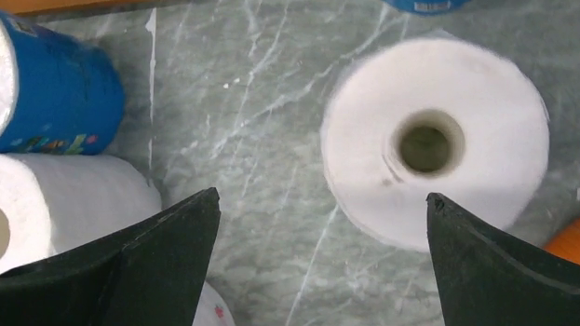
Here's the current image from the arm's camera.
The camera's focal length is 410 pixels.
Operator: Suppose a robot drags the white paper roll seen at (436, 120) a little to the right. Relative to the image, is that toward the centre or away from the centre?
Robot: Away from the centre
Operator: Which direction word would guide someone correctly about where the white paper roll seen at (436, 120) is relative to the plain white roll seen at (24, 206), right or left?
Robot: Right
